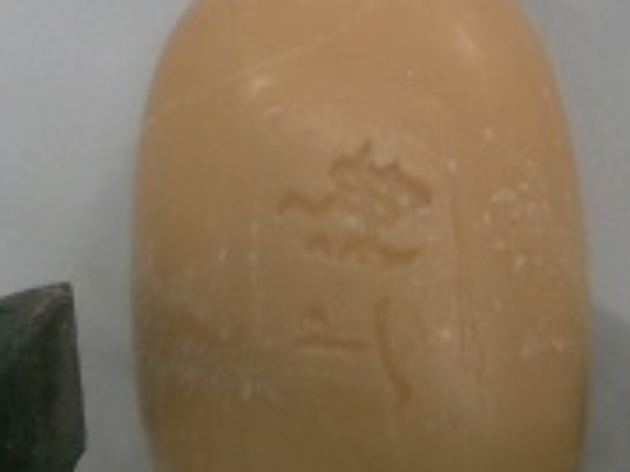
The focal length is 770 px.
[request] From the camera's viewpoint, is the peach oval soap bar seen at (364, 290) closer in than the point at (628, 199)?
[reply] Yes
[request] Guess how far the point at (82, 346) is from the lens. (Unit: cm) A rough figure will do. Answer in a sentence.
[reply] The distance from the camera to the point at (82, 346) is 12 centimeters.
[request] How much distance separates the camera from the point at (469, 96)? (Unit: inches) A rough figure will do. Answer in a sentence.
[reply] Looking through the camera, the point at (469, 96) is about 4 inches away.
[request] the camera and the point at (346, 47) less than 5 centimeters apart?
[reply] No
